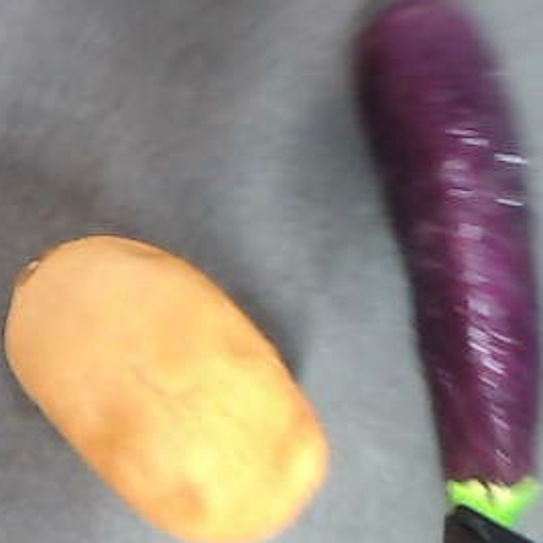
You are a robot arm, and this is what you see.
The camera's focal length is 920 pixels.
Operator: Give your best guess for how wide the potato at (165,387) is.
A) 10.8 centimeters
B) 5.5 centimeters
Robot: B
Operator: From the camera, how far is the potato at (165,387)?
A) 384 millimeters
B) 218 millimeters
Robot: B
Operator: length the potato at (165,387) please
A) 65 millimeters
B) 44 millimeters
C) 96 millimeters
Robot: C
